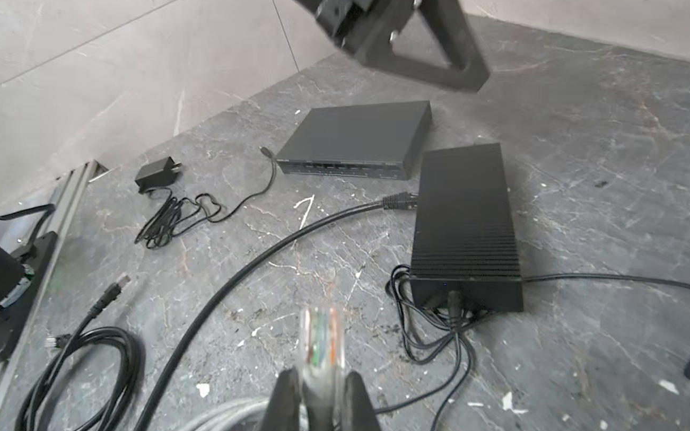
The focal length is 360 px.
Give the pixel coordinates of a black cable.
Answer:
(277, 245)

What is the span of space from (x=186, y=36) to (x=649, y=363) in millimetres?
738

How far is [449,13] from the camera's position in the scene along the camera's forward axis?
0.198 metres

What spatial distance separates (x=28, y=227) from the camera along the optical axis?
1.797 ft

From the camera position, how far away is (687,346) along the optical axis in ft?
0.681

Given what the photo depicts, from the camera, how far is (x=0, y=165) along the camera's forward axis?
0.628 m

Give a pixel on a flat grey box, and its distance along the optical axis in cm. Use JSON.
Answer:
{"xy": [360, 130], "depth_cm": 40.1}

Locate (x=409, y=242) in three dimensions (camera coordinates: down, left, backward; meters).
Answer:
(0.020, -0.053, -0.308)

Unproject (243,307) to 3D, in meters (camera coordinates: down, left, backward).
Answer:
(0.074, 0.090, -0.313)

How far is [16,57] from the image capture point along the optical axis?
0.555 m

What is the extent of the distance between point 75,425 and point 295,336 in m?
0.188

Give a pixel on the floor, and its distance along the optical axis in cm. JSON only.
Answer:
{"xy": [635, 174], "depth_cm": 28.7}

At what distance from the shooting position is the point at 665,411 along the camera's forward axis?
0.632ft

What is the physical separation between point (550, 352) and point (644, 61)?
12.79 inches

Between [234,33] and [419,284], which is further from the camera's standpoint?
[234,33]

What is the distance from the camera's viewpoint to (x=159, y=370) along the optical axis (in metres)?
0.295

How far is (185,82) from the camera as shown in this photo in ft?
2.203

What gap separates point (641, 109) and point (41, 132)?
0.886m

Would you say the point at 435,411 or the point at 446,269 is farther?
the point at 446,269

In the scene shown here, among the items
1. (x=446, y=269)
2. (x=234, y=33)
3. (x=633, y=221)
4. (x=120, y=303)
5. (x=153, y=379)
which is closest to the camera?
(x=446, y=269)
